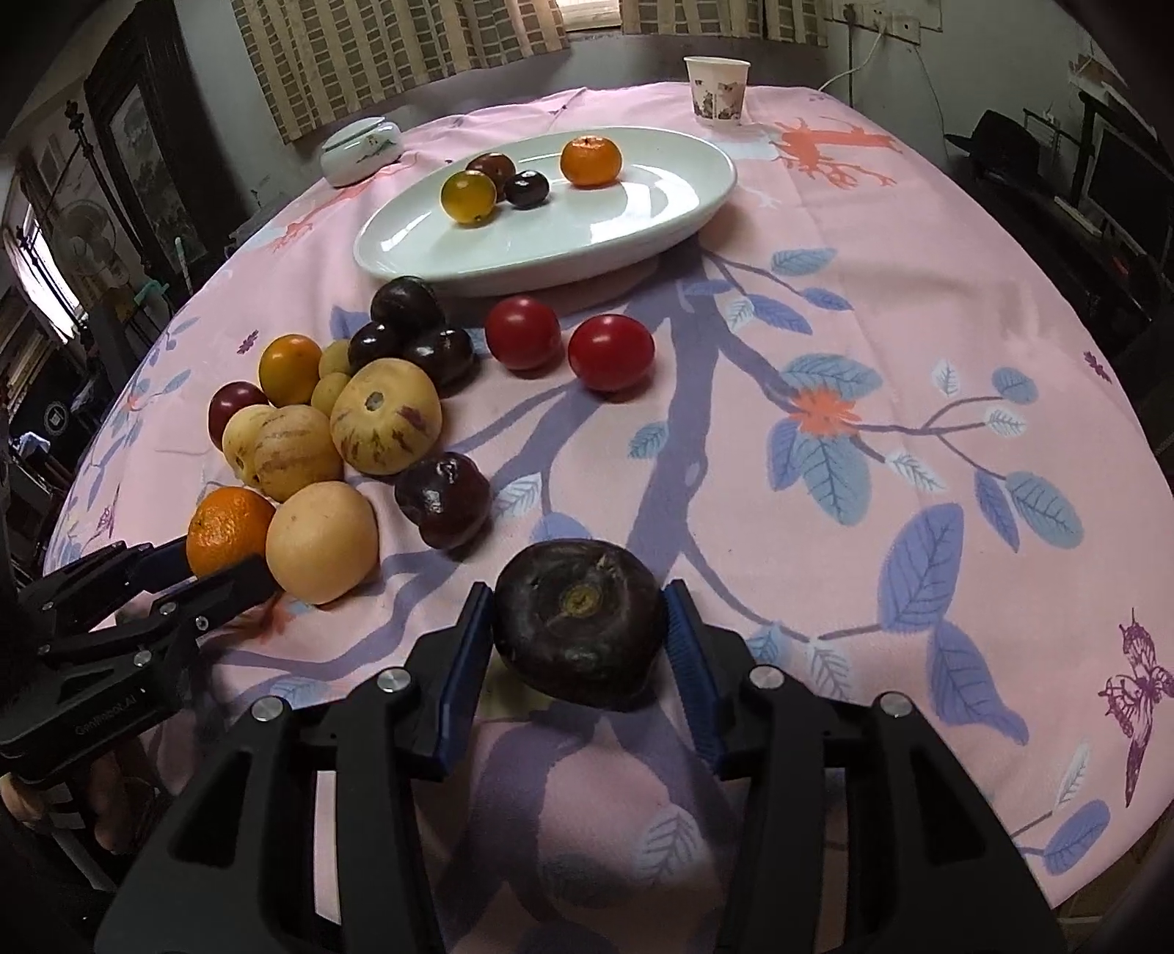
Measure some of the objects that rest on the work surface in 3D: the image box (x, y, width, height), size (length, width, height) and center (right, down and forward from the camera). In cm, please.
- red tomato: [568, 314, 87, 79], [3.1, 2.2, 2.5], [1.0, -4.4, 16.6] cm

